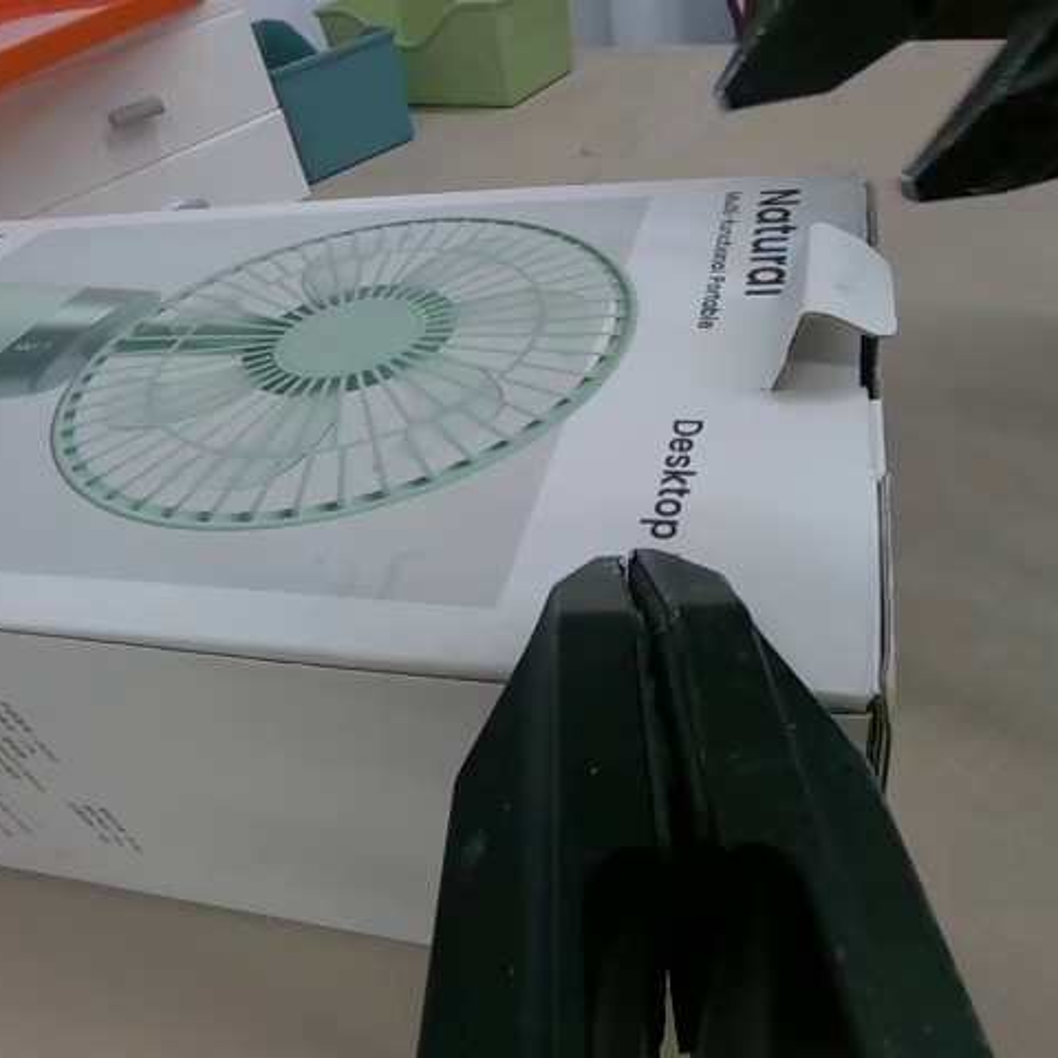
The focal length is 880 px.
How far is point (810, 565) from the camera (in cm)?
10.7
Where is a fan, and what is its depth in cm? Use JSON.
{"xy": [347, 373], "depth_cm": 15.5}
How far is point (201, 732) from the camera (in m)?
0.12
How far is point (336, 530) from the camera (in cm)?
12.2
